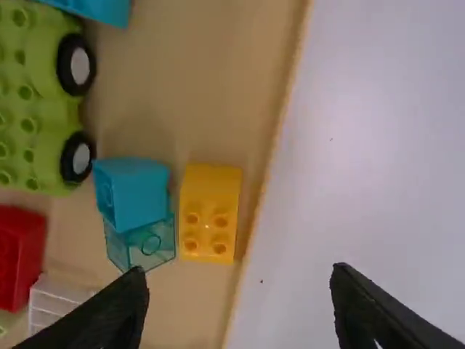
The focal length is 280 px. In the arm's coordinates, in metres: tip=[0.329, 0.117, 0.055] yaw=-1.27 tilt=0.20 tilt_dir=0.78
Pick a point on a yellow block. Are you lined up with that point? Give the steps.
Yellow block: pixel (211, 211)
Going straight down, the gripper lands at: (251, 197)
Gap right in the image ≈ -0.021 m
Gap up in the image ≈ -0.002 m
Image right, in the arm's axes = (cos(yaw), sin(yaw)) = (cos(-1.27), sin(-1.27)) = (0.296, -0.955)
Image up, in the arm's axes = (-sin(yaw), cos(yaw)) = (0.955, 0.296)
Move = gap right · image right + gap up · image up = -0.021 · (0.296, -0.955) + (-0.002) · (0.955, 0.296) = (-0.008, 0.019) m
New position = tip + move = (0.329, 0.117) + (-0.008, 0.019) = (0.321, 0.136) m
Length of the move = √((-0.008)² + 0.019²) = 0.021 m
Lined up (within 0.02 m)? 0.021 ≥ 0.02, so no
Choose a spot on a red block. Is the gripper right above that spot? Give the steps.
Red block: pixel (18, 254)
Going straight down, the gripper lands at: (251, 197)
Gap right in the image ≈ -0.144 m
Gap up in the image ≈ -0.034 m
Image right, in the arm's axes = (cos(yaw), sin(yaw)) = (cos(-1.27), sin(-1.27)) = (0.296, -0.955)
Image up, in the arm's axes = (-sin(yaw), cos(yaw)) = (0.955, 0.296)
Move = gap right · image right + gap up · image up = -0.144 · (0.296, -0.955) + (-0.034) · (0.955, 0.296) = (-0.075, 0.127) m
New position = tip + move = (0.329, 0.117) + (-0.075, 0.127) = (0.254, 0.244) m
Length of the move = √((-0.075)² + 0.127²) = 0.147 m
Lined up (within 0.02 m)? 0.147 ≥ 0.02, so no
